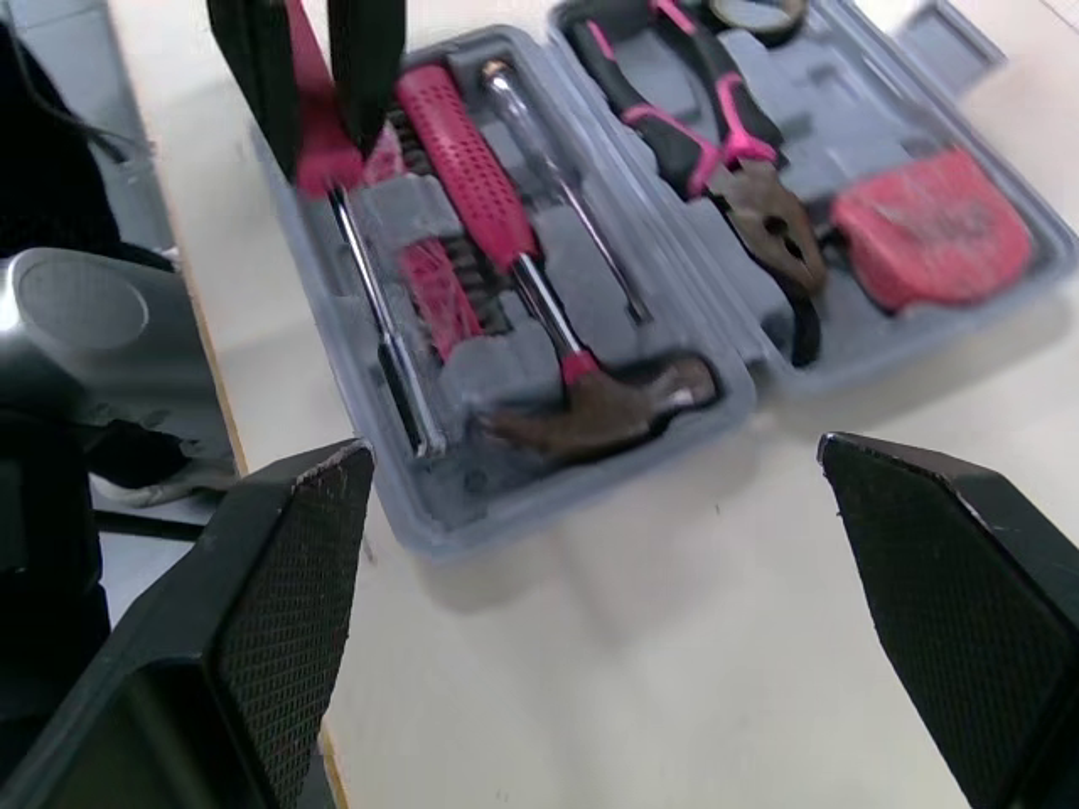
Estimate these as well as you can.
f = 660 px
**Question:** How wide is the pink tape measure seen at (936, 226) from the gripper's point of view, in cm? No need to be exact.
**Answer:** 6 cm

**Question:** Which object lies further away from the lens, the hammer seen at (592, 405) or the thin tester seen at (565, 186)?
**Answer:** The thin tester

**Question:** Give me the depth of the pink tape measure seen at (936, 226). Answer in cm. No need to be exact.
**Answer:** 22 cm

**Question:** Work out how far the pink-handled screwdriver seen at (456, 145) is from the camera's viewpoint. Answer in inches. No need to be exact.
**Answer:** 10 in

